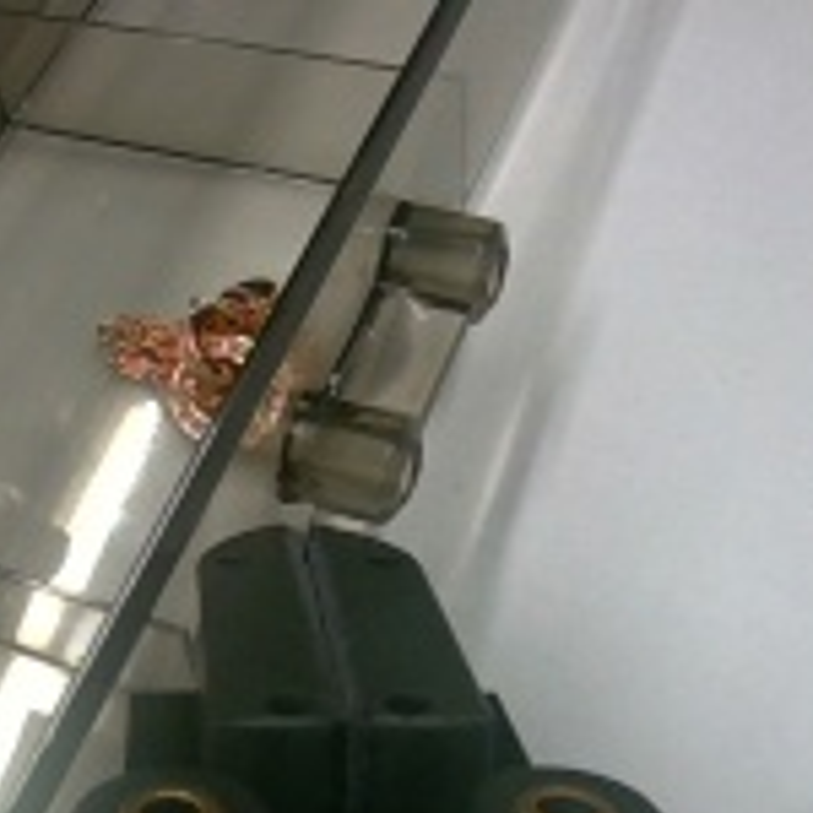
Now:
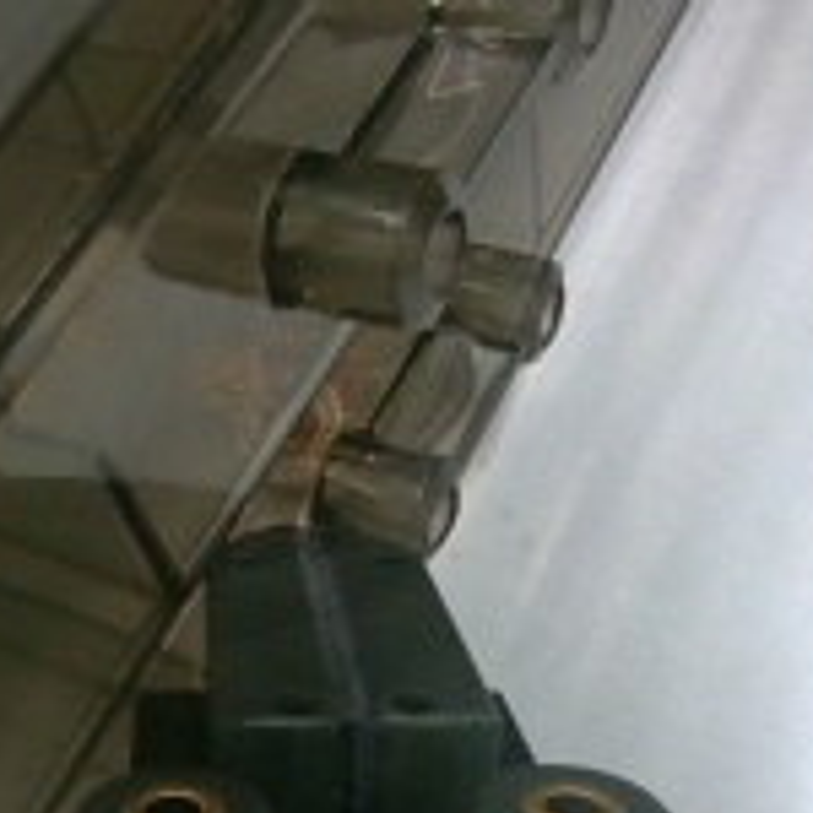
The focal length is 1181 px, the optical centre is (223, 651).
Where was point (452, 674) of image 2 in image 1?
on the gripper
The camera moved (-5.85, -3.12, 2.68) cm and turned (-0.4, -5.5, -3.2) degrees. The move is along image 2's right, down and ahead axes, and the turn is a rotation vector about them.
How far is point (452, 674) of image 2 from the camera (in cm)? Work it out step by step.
In image 1: it moves with the camera, so can't triangulate
Depth by eye ≈ 8.4 cm
